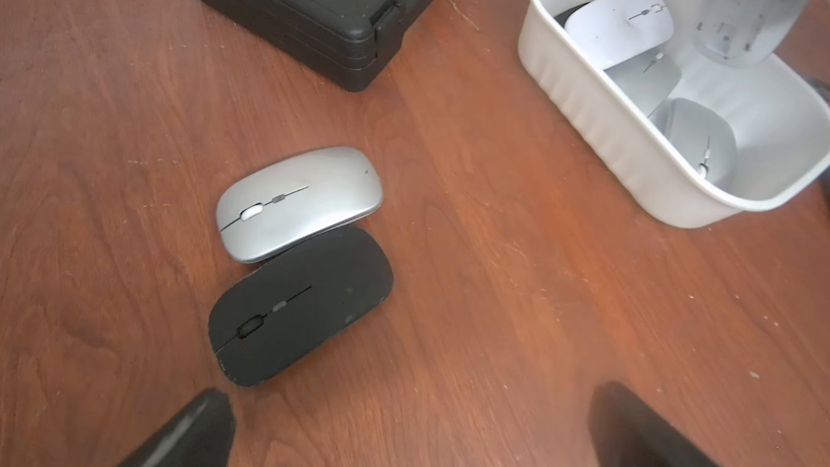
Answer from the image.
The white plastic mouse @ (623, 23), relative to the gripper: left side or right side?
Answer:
For the white plastic mouse @ (623, 23), it's right.
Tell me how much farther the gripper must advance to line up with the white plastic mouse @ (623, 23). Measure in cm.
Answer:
Something like 29.7cm.
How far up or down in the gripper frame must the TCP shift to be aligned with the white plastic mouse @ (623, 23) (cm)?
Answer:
Moving 5.0cm up aligns it.
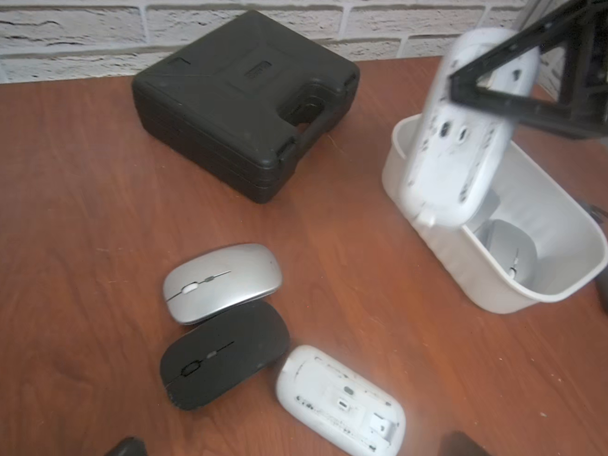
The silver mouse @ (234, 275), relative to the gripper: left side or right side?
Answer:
For the silver mouse @ (234, 275), it's left.
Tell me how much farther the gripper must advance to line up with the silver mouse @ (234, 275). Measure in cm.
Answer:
Something like 19.4cm.
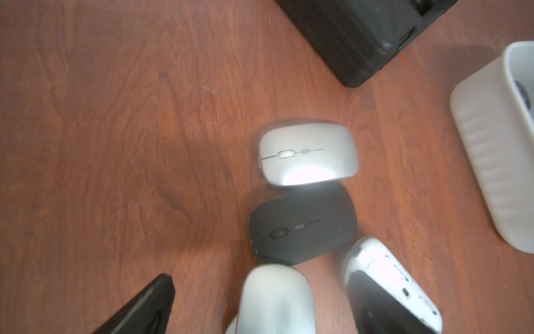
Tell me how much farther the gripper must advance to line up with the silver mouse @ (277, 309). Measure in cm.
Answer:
Something like 1.4cm.
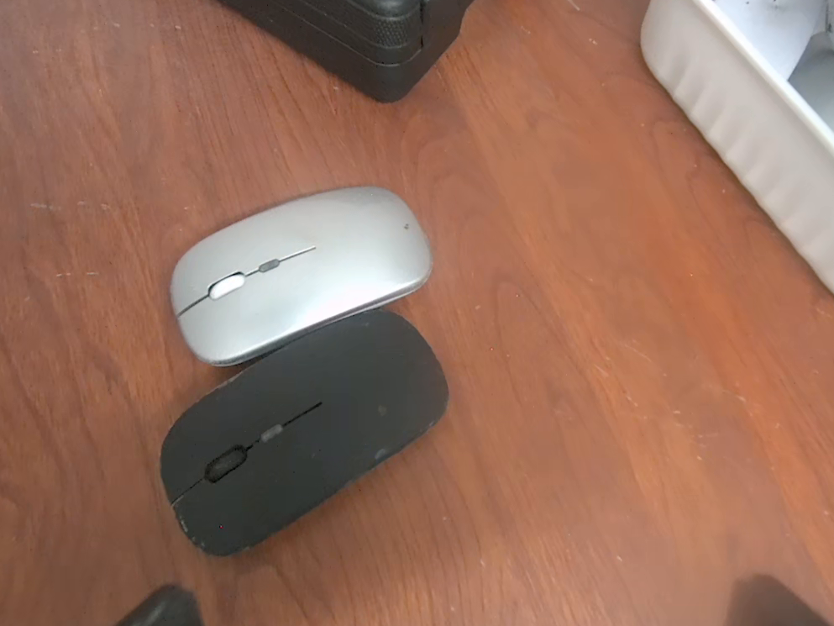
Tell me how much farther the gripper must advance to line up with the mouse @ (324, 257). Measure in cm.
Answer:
Something like 15.6cm.
